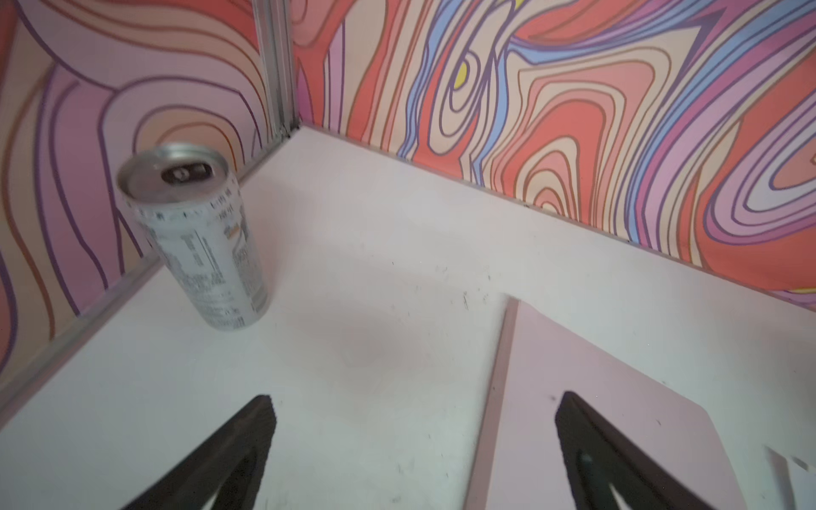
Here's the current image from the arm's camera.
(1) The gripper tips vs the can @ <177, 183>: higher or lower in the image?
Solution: lower
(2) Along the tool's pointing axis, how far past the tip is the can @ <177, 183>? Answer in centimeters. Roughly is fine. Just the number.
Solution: 10
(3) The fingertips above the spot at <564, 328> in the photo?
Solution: no
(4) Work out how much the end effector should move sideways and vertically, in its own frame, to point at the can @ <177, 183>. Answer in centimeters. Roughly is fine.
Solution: left by 13, up by 5
